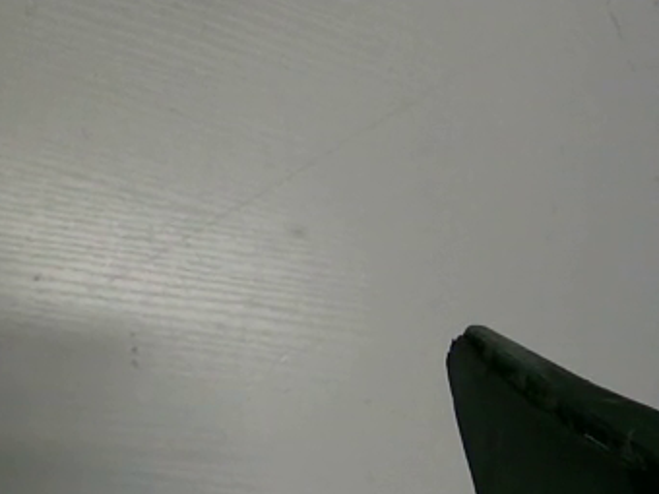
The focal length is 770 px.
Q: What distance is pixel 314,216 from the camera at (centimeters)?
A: About 30.9 cm
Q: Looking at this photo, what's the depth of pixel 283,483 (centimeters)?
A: About 30.0 cm
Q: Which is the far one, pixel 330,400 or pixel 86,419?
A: Pixel 330,400
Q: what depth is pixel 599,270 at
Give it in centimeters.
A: About 37.7 cm
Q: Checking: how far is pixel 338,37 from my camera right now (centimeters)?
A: About 31.8 cm
